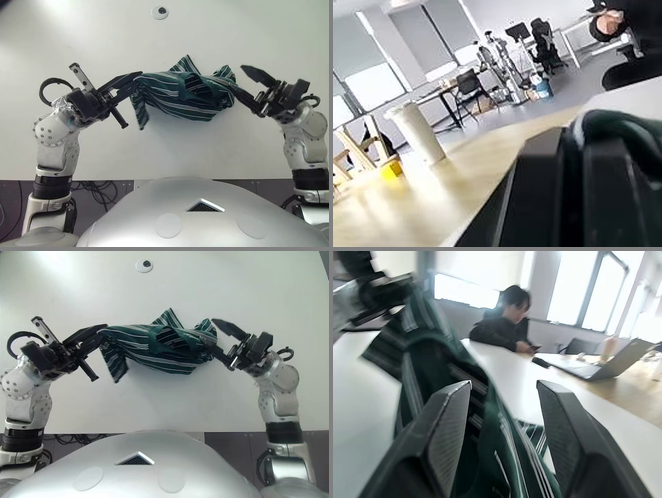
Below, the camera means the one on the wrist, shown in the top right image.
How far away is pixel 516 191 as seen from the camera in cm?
7.2

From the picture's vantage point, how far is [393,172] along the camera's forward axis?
117.6 cm

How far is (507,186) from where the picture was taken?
7.4 centimetres

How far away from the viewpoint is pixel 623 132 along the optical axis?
9.0 cm

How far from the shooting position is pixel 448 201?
0.71 m

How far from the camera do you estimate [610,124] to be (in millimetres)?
89

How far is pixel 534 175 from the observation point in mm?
75

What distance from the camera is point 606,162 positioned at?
0.236 ft
